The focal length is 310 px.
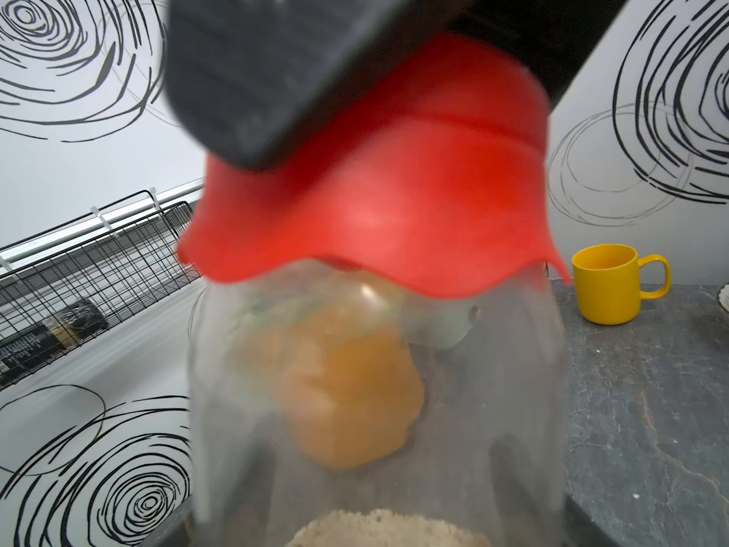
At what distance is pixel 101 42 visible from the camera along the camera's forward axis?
1.599ft

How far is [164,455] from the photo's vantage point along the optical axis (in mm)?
551

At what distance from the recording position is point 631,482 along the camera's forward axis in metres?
0.28

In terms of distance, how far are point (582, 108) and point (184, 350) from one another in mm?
800

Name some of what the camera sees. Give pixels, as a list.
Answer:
- jar (374,379)

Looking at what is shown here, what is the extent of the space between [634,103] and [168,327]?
0.84m

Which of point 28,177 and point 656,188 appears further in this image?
point 656,188

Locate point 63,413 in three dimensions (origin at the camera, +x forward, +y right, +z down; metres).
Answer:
(0.478, -0.444, 0.194)

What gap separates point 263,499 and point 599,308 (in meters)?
0.53

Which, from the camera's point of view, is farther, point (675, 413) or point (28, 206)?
point (28, 206)

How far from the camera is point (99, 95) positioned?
0.49 m

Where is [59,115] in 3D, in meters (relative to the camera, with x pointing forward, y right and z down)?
(0.461, -0.428, -0.209)

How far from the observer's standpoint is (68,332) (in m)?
0.34

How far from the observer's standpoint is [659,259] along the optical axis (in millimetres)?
409

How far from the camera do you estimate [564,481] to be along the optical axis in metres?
0.31

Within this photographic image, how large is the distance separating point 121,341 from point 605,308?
76.3 cm

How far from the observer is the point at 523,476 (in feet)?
0.24

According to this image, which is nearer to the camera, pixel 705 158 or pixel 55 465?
pixel 705 158
